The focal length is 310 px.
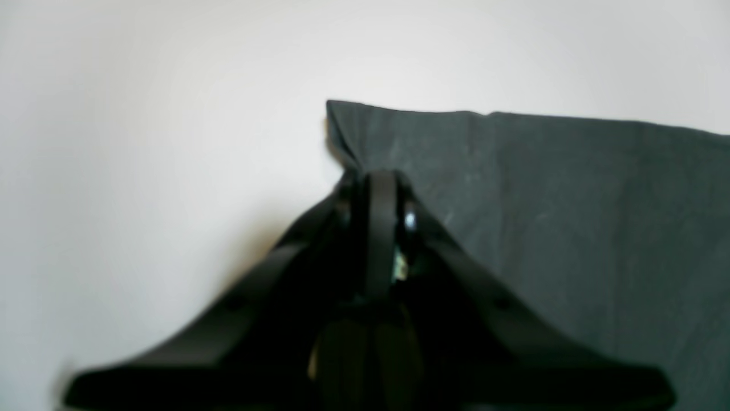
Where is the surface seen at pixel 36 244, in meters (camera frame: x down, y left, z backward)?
(0.018, 0.170, -0.154)

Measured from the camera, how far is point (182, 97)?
0.540 feet

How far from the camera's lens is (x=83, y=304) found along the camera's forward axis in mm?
155

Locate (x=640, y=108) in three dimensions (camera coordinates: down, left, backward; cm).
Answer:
(-6.4, -17.1, -19.4)

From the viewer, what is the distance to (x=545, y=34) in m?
0.191

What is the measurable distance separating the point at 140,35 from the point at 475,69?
7.31 inches

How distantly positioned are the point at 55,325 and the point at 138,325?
1.62 inches

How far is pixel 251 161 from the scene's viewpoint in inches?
6.56

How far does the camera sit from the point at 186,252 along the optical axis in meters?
0.160

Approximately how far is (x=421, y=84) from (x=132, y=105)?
0.515 feet

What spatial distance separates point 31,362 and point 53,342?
1.4 centimetres

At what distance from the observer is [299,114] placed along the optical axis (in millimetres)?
171

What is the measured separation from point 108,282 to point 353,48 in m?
0.181

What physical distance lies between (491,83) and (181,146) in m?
0.179

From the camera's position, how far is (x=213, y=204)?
163mm

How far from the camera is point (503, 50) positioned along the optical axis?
18.7 cm

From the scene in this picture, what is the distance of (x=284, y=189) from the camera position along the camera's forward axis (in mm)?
166

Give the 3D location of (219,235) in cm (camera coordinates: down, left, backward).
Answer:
(1.4, 7.9, -16.2)
